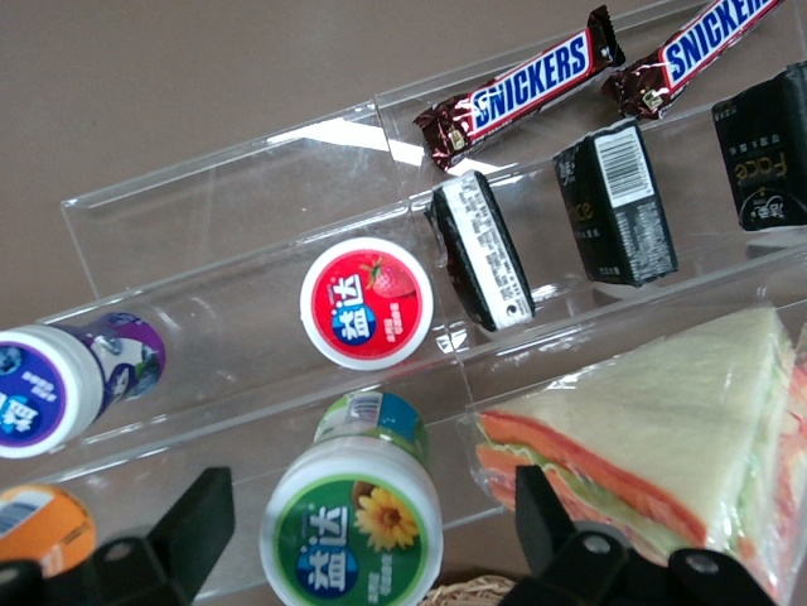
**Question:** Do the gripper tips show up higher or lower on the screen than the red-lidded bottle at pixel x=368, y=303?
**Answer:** lower

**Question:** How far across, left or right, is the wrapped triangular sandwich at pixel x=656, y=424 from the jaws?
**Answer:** right by 3.6 in

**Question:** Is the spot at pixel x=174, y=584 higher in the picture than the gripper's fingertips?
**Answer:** no

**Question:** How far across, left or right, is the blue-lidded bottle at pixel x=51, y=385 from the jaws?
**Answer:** left by 5.5 in

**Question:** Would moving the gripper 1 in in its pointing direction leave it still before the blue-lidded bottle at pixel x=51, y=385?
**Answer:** yes

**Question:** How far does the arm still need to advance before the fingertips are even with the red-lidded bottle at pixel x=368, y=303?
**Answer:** roughly 2.0 in

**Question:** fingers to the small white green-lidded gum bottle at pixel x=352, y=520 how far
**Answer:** roughly 0.7 in

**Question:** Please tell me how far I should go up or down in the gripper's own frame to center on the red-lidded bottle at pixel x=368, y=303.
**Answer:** up by 1.9 in

